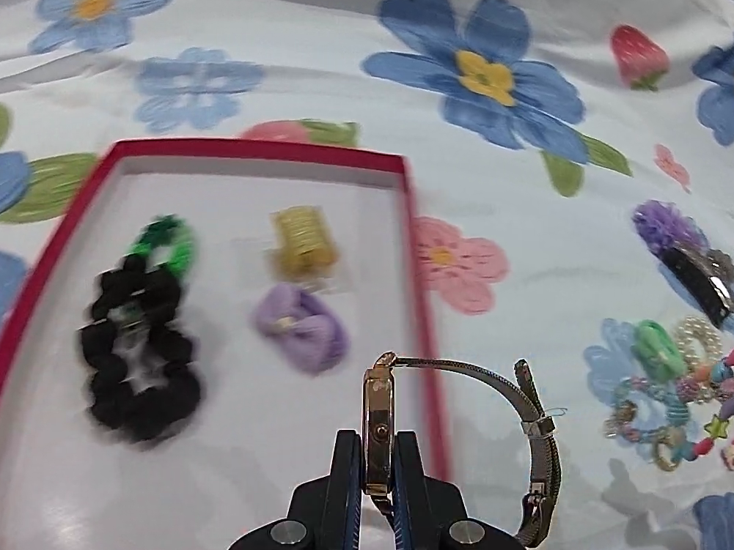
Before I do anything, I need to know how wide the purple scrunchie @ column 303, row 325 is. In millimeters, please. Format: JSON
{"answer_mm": 33}
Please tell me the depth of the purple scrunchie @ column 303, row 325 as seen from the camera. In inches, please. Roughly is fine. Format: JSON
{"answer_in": 9}
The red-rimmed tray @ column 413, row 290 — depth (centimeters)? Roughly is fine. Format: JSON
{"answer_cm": 25}
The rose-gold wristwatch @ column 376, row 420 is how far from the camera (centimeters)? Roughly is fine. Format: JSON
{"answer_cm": 12}
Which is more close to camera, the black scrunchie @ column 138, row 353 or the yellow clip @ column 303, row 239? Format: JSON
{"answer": "black scrunchie"}
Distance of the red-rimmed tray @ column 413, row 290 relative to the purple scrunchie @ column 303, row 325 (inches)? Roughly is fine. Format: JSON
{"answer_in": 3}
